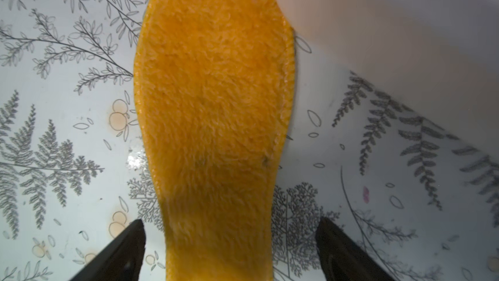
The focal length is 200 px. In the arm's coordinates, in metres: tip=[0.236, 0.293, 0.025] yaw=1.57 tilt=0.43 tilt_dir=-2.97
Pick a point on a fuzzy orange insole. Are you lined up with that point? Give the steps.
Fuzzy orange insole: at (213, 66)
Going straight down, the gripper lands at: (230, 229)
Gap right in the image ~ -0.008 m
Gap up in the image ~ 0.075 m
Image right, in the arm's axes = (cos(yaw), sin(yaw)) = (cos(1.57), sin(1.57)) = (0.001, 1.000)
Image up, in the arm's axes = (-sin(yaw), cos(yaw)) = (-1.000, 0.001)
Move = gap right * image right + gap up * image up = -0.008 * (0.001, 1.000) + 0.075 * (-1.000, 0.001) = (-0.075, -0.008) m
Target = tip + move = (0.236, 0.293) + (-0.075, -0.008) = (0.161, 0.285) m
Length of the move = sqrt((-0.075)**2 + (-0.008)**2) = 0.075 m
Lined up (within 0.02 m)? 0.075 >= 0.02, so no
